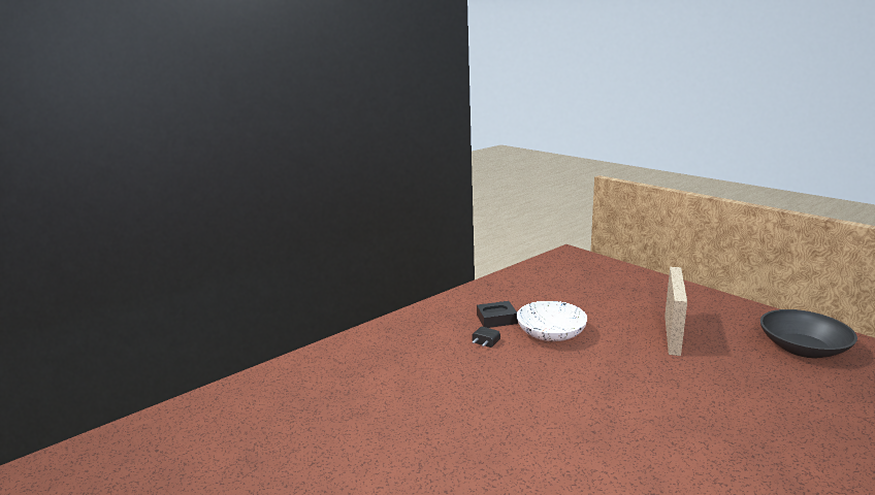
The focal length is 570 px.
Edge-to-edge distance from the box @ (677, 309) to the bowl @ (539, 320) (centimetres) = 13
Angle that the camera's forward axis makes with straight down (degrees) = 69
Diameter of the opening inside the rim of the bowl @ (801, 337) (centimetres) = 12
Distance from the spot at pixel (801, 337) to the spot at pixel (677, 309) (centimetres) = 24
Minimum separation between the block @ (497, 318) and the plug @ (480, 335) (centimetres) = 3
